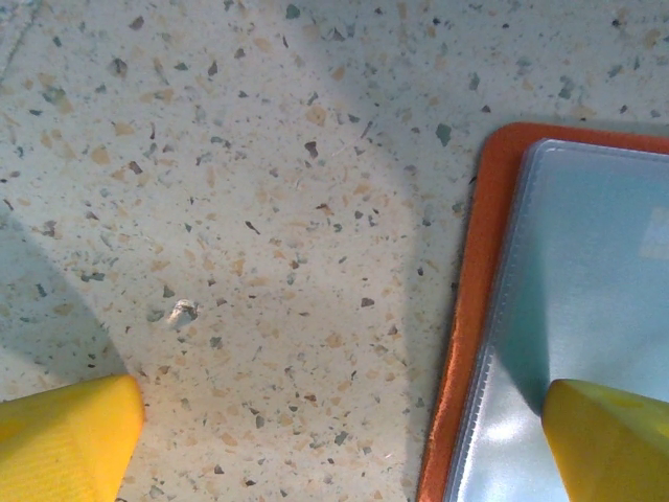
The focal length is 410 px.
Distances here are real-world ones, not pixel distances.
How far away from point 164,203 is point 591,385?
9.8 cm

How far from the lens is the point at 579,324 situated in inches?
3.69

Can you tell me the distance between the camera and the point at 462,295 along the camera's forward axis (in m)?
0.092

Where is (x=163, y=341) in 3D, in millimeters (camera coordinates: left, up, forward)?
(39, -21, 92)

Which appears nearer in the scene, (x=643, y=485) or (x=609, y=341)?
(x=643, y=485)

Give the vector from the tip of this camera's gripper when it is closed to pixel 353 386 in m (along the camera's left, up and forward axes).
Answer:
(-0.003, 0.002, 0.003)

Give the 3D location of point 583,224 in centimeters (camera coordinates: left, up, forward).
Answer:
(-5.6, 0.6, 9.0)

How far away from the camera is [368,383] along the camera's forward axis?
3.79 inches

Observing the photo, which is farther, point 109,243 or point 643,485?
point 109,243

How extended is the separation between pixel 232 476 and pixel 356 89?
95 mm

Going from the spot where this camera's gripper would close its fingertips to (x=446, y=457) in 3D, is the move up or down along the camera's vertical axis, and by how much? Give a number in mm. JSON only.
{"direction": "down", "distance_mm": 17}

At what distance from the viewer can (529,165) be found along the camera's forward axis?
0.285ft

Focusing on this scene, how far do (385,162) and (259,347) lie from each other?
0.164 feet

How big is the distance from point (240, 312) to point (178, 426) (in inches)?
1.29

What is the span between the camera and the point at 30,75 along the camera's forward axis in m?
0.080

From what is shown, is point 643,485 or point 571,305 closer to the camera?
point 643,485

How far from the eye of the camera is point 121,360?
92 millimetres

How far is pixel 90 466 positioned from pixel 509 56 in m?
0.115

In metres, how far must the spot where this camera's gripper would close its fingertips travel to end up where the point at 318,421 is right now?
0.010

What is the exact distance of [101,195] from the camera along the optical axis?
85 millimetres

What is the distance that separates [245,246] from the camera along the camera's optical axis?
0.290 feet

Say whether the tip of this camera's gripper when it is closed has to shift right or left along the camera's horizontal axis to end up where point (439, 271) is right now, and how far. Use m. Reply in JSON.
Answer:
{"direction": "right", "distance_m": 0.022}

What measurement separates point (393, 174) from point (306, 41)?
3.2cm

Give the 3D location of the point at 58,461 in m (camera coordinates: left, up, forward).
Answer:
(0.046, -0.036, 0.068)

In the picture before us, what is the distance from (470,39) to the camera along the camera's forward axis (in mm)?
82
